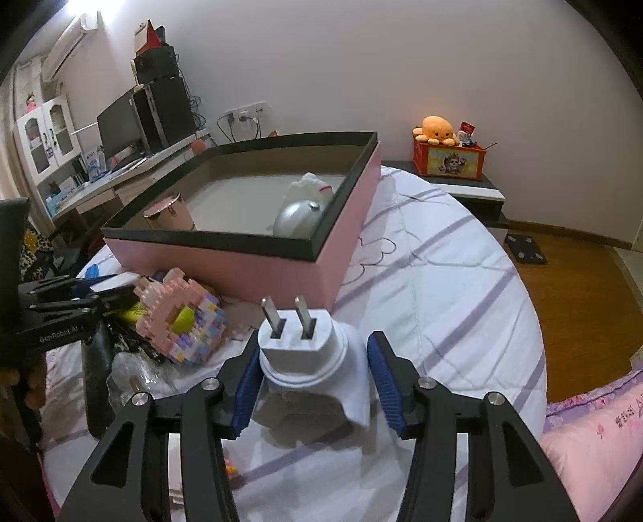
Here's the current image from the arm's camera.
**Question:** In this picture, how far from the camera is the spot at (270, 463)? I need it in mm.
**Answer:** 91

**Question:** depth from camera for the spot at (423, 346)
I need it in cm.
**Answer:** 12.5

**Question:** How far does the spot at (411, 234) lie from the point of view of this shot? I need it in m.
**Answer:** 0.197

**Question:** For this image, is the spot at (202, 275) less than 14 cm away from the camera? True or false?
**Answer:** False.

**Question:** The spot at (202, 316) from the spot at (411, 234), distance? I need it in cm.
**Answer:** 17.1

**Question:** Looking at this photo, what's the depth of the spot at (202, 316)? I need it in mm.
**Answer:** 138

